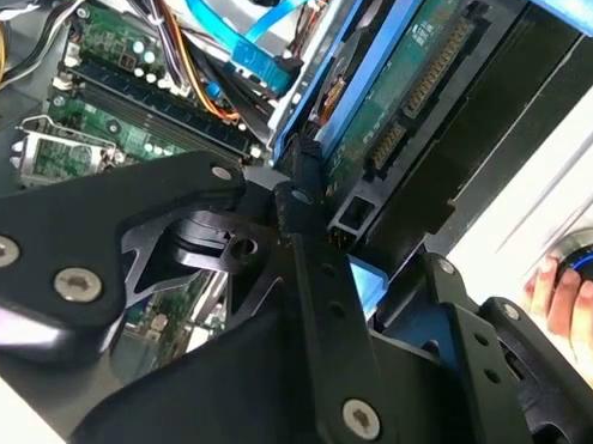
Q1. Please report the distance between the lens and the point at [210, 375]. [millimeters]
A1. Around 67mm.

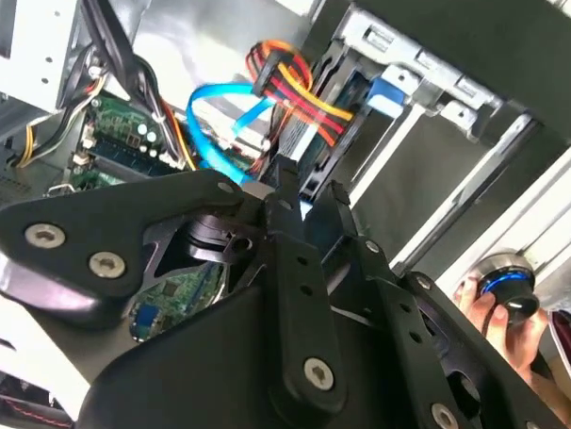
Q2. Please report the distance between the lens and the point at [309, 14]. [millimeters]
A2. Around 146mm.

